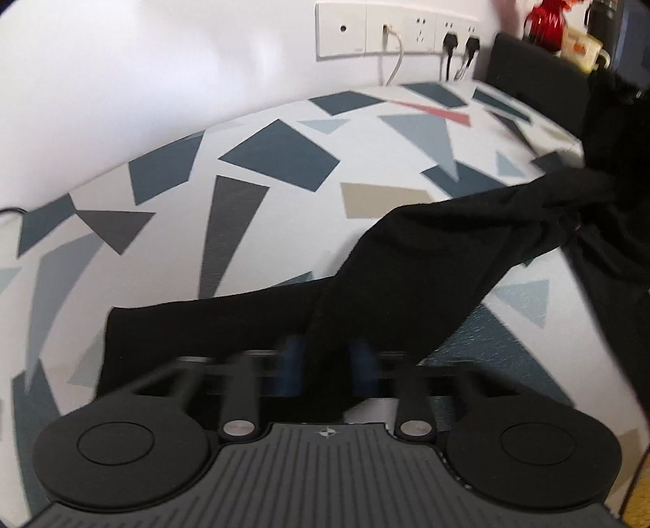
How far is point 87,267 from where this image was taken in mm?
234

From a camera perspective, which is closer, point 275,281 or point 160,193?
point 275,281

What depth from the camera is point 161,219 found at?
0.266m

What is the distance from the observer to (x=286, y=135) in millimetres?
350

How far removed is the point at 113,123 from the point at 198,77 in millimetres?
122

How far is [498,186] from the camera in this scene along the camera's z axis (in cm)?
28.0

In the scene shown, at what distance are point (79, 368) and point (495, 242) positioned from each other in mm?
333

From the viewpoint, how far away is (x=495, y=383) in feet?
0.247

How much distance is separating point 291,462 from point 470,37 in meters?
0.732

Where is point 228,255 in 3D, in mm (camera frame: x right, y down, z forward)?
(-77, -11, 232)

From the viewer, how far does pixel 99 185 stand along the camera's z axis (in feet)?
1.052

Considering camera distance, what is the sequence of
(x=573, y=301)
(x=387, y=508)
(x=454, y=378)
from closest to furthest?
(x=387, y=508), (x=454, y=378), (x=573, y=301)

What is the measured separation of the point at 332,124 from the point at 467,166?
0.178 metres

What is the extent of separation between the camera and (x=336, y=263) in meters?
0.223

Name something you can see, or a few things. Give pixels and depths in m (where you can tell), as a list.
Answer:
- black garment [427, 252]
- patterned table [264, 162]: 0.313 m

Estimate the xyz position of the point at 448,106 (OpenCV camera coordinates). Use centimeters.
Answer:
(19.9, -26.4, 41.5)

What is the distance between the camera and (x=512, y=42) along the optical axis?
41.0 cm

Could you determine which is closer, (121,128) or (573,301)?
(573,301)
